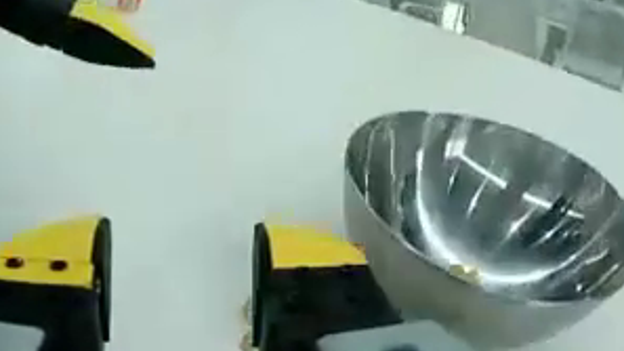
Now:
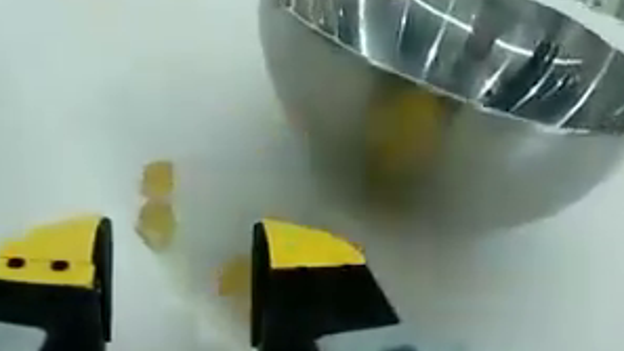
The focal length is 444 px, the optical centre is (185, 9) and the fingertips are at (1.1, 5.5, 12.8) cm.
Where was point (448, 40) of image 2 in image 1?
[486, 194]
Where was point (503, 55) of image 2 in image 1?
[528, 206]
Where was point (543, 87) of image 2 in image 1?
[555, 233]
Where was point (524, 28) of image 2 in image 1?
[549, 184]
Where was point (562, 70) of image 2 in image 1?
[572, 221]
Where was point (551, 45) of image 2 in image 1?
[567, 200]
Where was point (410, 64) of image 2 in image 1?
[454, 212]
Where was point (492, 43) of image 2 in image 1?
[521, 195]
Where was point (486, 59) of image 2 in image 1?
[515, 206]
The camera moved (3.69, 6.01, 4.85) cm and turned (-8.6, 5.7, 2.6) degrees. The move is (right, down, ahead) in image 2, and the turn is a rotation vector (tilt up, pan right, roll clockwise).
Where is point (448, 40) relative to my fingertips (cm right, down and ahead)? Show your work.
Same point in image 1: (486, 194)
Lens distortion: too large to triangulate
Depth ≈ 21.6 cm
Right of the camera ≈ 14.6 cm
Down from the camera ≈ 1.8 cm
From the fingertips = (right, down, depth) - fingertips = (14.6, 1.8, 21.6) - (1.1, 5.5, 12.8) = (13.5, -3.7, 8.8) cm
If I closed now, would that point be between the fingertips? no
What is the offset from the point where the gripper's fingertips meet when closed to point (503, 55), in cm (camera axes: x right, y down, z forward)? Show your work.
Same point in image 1: (528, 206)
Lens distortion: too large to triangulate
Depth ≈ 19.2 cm
Right of the camera ≈ 16.9 cm
Down from the camera ≈ 2.5 cm
From the fingertips = (right, down, depth) - fingertips = (16.9, 2.5, 19.2) - (1.1, 5.5, 12.8) = (15.8, -3.0, 6.4) cm
If I closed now, would that point be between the fingertips? no
